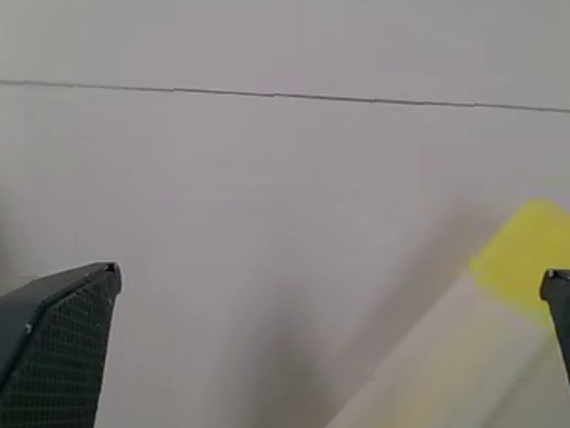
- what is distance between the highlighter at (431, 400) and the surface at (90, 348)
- 3.6 in.
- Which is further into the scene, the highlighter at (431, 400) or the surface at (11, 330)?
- The highlighter at (431, 400).
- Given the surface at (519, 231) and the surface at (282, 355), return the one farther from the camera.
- The surface at (519, 231).
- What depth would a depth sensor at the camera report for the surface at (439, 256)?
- 7.0 in.
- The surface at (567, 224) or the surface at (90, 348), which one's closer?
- The surface at (90, 348).
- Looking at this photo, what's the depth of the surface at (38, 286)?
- 3.4 in.
